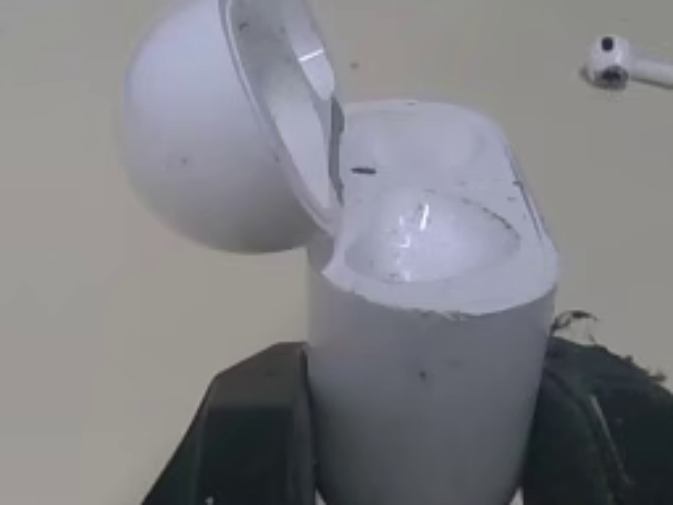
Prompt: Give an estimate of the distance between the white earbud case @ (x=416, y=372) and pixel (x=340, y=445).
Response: Roughly 1.1 cm.

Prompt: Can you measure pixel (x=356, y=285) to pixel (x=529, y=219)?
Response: Estimated: 1.8 cm.

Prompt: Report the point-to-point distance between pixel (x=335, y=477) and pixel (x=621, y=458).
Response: Just about 2.6 cm.

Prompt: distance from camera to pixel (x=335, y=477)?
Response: Pixel (x=335, y=477) sits about 8.7 cm away.

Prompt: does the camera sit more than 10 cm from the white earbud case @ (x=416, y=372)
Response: no

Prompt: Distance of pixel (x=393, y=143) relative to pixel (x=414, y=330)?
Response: Approximately 2.5 cm.

